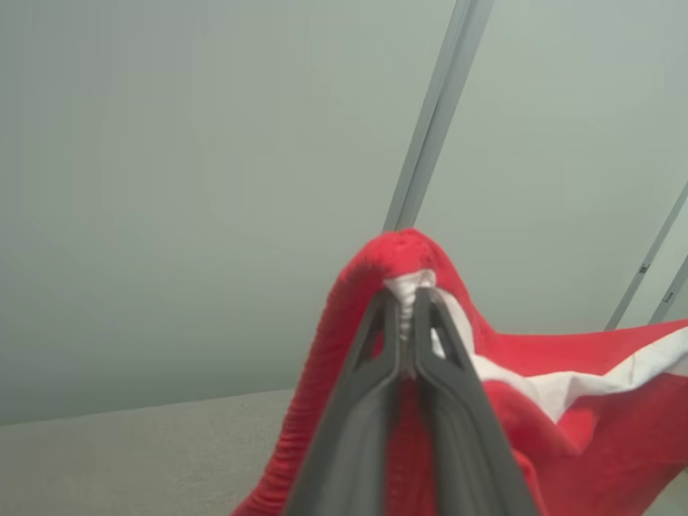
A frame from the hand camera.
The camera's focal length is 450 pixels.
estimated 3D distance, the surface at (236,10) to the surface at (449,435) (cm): 62
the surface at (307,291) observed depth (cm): 83
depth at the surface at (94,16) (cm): 51
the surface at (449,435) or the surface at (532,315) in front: surface at (449,435)
